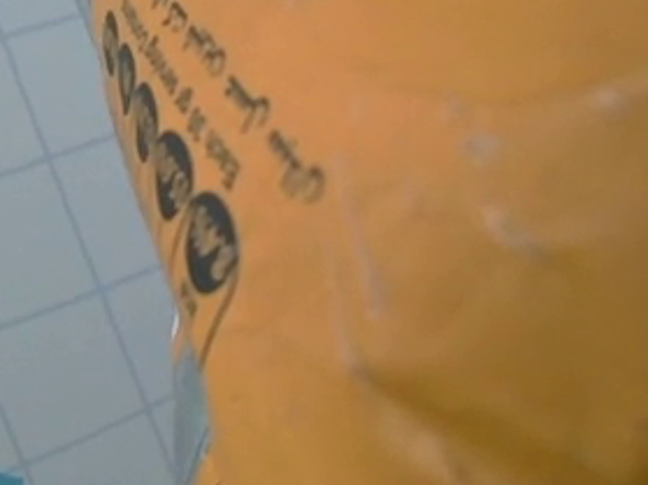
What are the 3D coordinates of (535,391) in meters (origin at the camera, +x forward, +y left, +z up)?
(0.058, -0.013, -0.009)

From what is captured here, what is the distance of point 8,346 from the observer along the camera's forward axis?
52.5 cm

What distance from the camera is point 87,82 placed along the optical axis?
0.53m

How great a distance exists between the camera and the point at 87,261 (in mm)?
547

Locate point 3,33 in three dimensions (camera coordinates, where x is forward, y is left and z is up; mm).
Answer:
(503, 182, 119)

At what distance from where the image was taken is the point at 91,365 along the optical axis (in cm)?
55.6

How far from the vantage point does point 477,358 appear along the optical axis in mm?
59

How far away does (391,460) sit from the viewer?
0.06 metres

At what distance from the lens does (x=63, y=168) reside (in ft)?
1.75

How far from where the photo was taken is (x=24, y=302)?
52.8 centimetres

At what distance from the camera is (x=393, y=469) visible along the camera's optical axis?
6.1 cm
